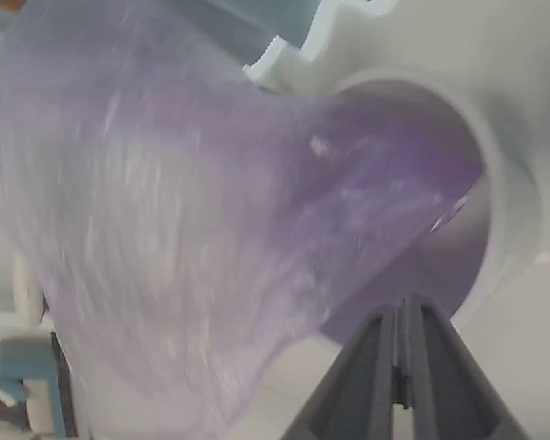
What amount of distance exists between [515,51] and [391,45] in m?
0.226

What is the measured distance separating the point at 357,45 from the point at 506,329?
536 millimetres

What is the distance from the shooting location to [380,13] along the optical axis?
538mm

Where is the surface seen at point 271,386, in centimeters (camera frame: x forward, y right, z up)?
(74.2, -2.2, -34.7)

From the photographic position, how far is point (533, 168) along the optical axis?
0.336 meters

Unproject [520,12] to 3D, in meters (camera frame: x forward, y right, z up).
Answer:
(0.331, 0.321, 0.277)

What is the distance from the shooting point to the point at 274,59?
2.629ft

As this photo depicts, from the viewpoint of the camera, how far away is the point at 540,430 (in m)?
0.313

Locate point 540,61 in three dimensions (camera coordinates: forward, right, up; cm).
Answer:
(31.7, 32.9, 19.3)

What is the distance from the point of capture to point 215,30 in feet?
2.349

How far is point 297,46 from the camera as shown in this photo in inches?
25.91

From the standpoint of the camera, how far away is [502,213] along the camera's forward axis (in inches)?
6.64

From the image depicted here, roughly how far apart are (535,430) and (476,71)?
0.483m

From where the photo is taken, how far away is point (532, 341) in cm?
32.9

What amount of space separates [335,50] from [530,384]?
0.644 meters

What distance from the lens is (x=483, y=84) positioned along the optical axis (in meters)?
0.387
